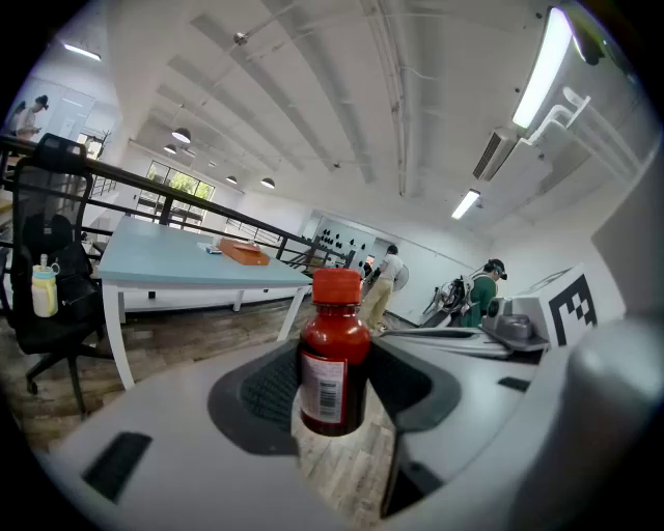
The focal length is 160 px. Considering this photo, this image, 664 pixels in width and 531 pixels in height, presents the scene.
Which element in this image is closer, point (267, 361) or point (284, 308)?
point (267, 361)

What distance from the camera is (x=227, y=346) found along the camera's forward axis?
3.454 ft

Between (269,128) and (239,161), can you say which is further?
(239,161)

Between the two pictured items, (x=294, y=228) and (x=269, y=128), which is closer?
(x=269, y=128)

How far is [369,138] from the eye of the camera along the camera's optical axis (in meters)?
2.867

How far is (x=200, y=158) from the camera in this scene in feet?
12.902

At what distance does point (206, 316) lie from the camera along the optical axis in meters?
1.215

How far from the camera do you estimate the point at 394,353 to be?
0.227 feet

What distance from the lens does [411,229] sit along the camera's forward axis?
422.0 cm

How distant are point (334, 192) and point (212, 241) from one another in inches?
192.07

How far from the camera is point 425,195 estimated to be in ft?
12.630

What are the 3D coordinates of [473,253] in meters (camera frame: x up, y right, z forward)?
(0.338, 3.987, 3.524)

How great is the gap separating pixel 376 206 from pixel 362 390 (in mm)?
5102

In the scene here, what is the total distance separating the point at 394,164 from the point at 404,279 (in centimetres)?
306.1

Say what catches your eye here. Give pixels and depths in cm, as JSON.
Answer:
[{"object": "small bottle", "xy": [335, 357], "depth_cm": 7.8}]

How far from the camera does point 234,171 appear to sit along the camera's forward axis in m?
5.279

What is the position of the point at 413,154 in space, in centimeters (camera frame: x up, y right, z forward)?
(216.6, 157.6, 245.5)

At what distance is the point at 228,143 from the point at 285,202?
9.721 feet
